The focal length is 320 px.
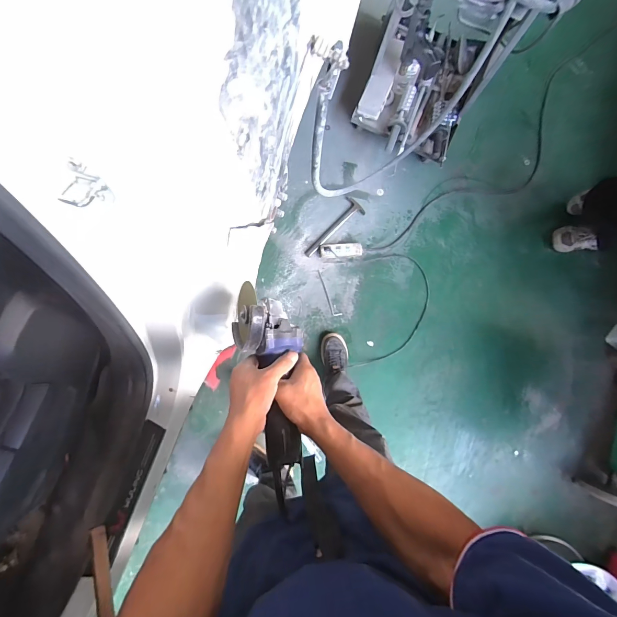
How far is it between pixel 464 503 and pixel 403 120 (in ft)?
5.25

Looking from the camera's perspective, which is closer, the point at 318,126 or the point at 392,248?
the point at 318,126

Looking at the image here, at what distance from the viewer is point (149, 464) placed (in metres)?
0.81

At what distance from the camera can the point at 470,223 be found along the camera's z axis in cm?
144.1

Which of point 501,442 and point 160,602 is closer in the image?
point 160,602

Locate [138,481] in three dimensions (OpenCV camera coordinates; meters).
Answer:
(-0.429, 0.435, 0.799)

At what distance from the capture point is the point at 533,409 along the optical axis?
53.95 inches

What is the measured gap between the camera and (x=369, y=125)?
134.1cm

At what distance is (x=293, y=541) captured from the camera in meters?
0.43

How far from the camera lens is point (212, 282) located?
53.7cm

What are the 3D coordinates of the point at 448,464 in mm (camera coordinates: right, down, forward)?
(589, 653, 1332)

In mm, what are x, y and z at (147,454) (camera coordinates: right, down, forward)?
(-404, 368, 798)

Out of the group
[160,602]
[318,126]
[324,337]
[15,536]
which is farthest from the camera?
[324,337]

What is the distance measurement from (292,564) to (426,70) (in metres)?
1.18

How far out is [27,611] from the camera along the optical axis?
72.2cm

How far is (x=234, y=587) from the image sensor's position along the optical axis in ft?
1.37

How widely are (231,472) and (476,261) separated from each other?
1.37 metres

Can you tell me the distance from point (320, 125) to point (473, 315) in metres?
1.13

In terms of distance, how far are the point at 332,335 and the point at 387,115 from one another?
0.96 metres

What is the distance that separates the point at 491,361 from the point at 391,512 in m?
1.26

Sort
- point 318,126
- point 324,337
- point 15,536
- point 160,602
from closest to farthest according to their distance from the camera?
point 160,602 < point 318,126 < point 15,536 < point 324,337

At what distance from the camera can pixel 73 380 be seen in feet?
2.13

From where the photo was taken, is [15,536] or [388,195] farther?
[388,195]
